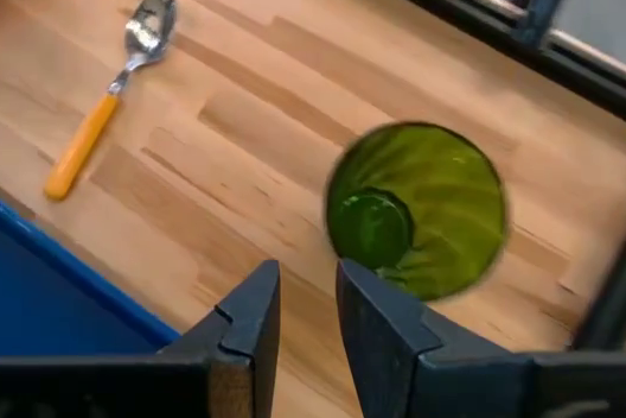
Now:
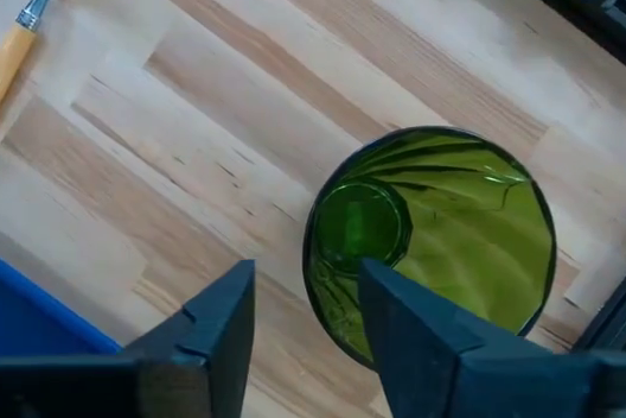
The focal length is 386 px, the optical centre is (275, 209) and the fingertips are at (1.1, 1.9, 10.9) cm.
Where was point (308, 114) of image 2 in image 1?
[324, 145]
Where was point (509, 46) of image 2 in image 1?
[478, 85]
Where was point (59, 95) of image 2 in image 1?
[133, 142]
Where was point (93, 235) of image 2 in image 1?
[157, 248]
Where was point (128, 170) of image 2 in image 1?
[185, 196]
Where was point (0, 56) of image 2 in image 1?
[91, 117]
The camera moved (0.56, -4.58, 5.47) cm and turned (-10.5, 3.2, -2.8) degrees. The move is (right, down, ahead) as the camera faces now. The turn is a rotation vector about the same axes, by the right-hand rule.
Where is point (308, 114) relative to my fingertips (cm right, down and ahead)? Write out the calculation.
Match in image 1: (324, 145)
Lens distortion: small
Without the rotation = (324, 145) rotated by (10.5, -3.2, 2.8) degrees = (309, 72)
Disparity in y = 72 − 114 = -42 px
Pixels from centre = 72 − 209 = -137 px
Depth = (focal length × move down − pixels from centre × move ahead) / disparity = (386 × (-4.58) − (-137) × 5.47) / (-42) = (-1767.88 − (-749.39)) / (-42) = -1018.49 / (-42) = 24.2 cm
Right of the camera = (x − centre x) × depth / focal length = (308 − 275) × 24.2 / 386 = 2.1 cm
Down from the camera = (y − centre y) × depth / focal length = (114 − 209) × 24.2 / 386 = -6.0 cm
From the fingertips = (right, down, depth) − fingertips = (2.1, -6.0, 24.2) − (1.1, 1.9, 10.9) = (1.0, -7.9, 13.3) cm
Is that point where the fingertips would close? no
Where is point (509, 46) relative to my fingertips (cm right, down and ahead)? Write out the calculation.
Match in image 1: (478, 85)
Lens distortion: small
Without the rotation = (478, 85) rotated by (10.5, -3.2, 2.8) degrees = (473, 17)
Disparity in x = 473 − 509 = -36 px
Pixels from centre = 473 − 275 = 198 px
Depth = (focal length × move right − pixels from centre × move ahead) / disparity = (386 × 0.56 − 198 × 5.47) / (-36) = (216.16 − 1083.06) / (-36) = -866.9 / (-36) = 24.1 cm
Right of the camera ≈ 14.8 cm
Down from the camera ≈ -10.2 cm
From the fingertips = (right, down, depth) − fingertips = (14.8, -10.2, 24.1) − (1.1, 1.9, 10.9) = (13.7, -12.1, 13.2) cm
Is that point where the fingertips would close? no
